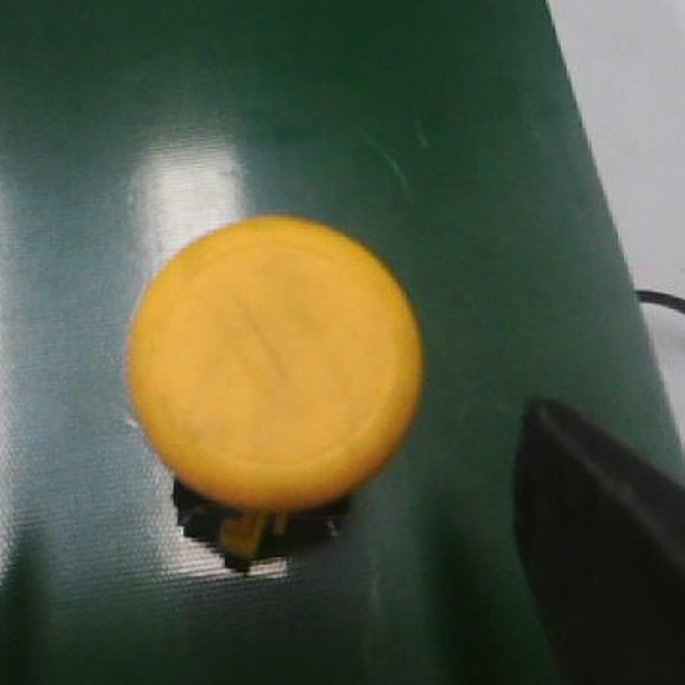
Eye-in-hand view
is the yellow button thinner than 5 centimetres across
yes
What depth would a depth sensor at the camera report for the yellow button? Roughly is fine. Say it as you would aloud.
eight centimetres
